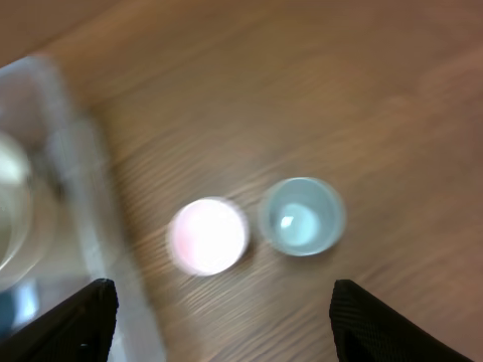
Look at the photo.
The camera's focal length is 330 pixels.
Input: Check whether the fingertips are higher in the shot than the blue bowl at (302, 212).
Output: no
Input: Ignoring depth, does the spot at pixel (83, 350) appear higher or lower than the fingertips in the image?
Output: lower
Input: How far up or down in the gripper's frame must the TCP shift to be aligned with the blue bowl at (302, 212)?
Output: 132 mm down
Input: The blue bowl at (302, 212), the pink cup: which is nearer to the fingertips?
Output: the pink cup
